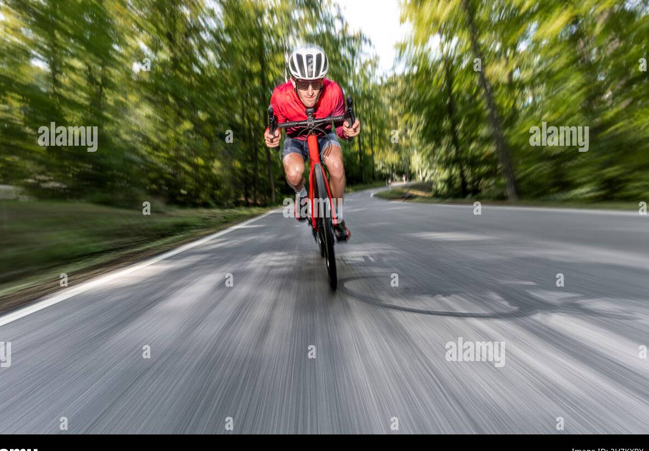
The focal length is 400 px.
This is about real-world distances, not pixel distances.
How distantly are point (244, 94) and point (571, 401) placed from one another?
2973cm

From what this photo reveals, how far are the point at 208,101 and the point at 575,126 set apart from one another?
1821cm

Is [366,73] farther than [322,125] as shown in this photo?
Yes

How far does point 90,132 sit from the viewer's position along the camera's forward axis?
11.2 metres

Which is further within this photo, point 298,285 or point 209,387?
point 298,285

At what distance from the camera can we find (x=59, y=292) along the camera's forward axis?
14.0 ft

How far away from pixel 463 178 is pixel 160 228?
72.3 feet

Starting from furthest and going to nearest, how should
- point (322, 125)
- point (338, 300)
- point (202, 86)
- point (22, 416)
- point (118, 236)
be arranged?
point (202, 86) > point (118, 236) > point (322, 125) > point (338, 300) > point (22, 416)

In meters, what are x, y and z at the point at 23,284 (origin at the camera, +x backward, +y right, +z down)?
(-4.87, -3.78, 0.74)

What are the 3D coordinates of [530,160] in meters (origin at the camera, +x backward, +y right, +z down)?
(-20.42, 10.32, -3.23)

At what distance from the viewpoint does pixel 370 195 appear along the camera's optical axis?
37913mm

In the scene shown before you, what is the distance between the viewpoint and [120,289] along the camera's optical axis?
427 centimetres

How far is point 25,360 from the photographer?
2376 mm

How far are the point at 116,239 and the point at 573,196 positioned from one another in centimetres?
1660

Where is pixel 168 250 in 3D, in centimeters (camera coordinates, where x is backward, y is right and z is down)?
(-724, -287, 46)

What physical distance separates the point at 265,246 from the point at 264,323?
429cm

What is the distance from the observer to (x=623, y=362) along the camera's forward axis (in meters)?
2.08

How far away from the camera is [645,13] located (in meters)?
15.3

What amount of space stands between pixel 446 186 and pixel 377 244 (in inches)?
932

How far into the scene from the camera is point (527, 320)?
110 inches

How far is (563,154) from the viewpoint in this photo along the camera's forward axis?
1840cm

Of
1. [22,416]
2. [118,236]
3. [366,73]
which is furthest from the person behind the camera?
[366,73]

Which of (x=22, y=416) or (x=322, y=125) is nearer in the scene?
(x=22, y=416)
